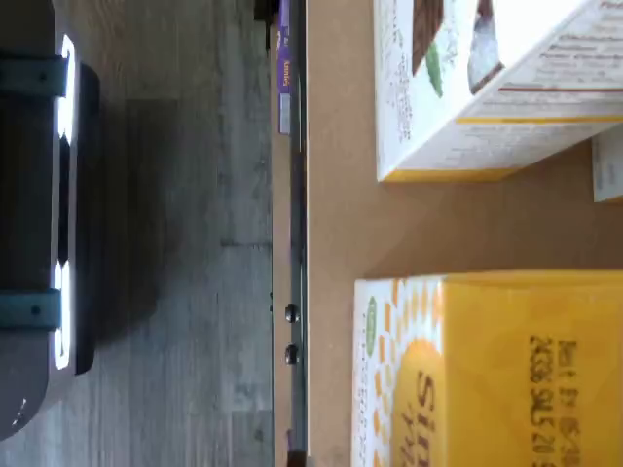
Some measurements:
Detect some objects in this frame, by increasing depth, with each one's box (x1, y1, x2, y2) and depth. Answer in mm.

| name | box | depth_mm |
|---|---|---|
| white box | [374, 0, 623, 181] | 136 |
| purple box | [276, 0, 291, 134] | 715 |

